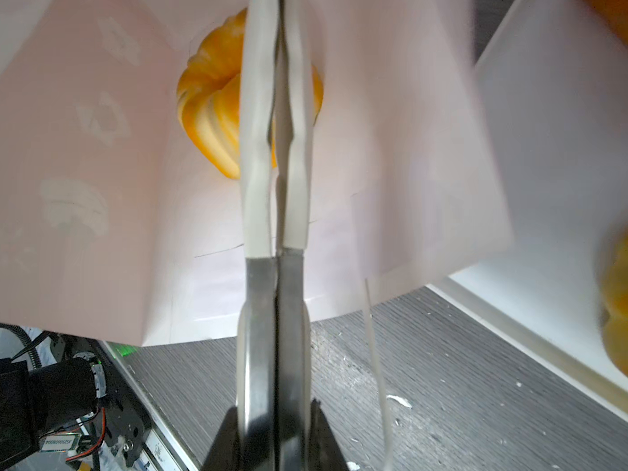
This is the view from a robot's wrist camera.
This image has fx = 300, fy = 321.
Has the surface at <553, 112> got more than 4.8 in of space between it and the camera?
Yes
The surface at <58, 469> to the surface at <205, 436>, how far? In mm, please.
287 mm
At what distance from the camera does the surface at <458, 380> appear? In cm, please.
18.9 cm
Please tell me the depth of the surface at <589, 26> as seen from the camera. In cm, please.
17.3 cm
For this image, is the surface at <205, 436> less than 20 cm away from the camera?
No
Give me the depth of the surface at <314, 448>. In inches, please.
2.9 in
